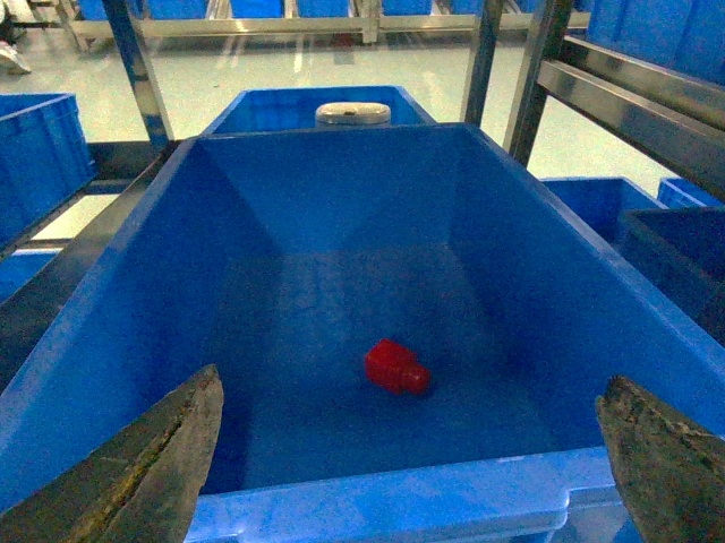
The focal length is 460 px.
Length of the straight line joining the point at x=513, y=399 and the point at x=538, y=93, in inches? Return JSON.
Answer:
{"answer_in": 28.4}
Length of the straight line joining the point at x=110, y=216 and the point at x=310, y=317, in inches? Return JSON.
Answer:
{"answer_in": 16.6}
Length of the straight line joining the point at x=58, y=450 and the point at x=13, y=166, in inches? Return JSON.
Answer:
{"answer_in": 27.9}
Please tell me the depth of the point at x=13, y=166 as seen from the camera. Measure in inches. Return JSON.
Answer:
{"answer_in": 28.4}
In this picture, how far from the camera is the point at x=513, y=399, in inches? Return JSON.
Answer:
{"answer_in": 16.4}
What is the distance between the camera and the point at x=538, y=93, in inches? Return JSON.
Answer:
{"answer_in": 35.7}
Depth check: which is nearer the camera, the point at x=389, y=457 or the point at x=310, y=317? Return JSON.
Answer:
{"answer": "point at x=389, y=457"}
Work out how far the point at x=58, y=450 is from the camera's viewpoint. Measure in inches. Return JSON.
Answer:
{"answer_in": 8.7}
